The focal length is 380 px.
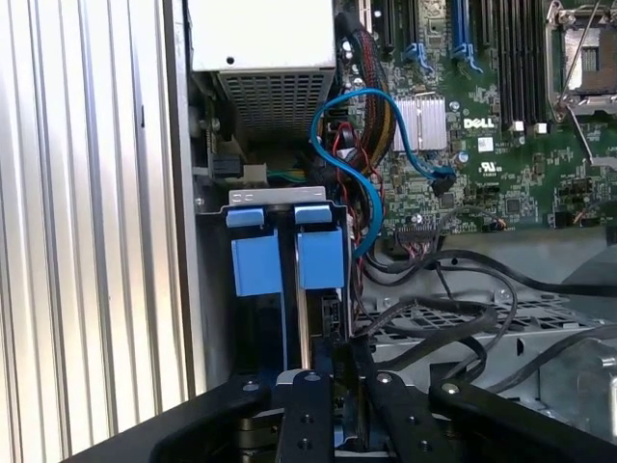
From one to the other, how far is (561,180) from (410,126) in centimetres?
14.6

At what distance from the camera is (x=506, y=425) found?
8.5 cm

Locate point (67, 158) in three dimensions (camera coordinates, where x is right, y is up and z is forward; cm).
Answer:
(-19.8, 6.4, 31.1)

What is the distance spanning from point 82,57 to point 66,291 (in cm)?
19.4

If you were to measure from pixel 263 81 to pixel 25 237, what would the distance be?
0.848 ft

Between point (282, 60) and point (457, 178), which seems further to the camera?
point (457, 178)

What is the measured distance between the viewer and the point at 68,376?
1.028 feet

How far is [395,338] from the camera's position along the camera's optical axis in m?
0.253

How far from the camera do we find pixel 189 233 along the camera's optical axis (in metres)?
0.160

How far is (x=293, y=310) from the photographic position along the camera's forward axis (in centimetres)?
18.6

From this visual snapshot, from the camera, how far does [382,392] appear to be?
0.101m

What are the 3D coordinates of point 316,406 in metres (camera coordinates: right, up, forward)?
(0.002, -0.042, 0.094)

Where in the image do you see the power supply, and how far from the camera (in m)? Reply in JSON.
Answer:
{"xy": [259, 49], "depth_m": 0.163}

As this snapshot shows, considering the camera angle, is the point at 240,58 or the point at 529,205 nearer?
the point at 240,58

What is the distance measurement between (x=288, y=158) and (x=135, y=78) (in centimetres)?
14.8

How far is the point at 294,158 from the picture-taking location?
0.299 m

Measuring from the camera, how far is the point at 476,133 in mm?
320
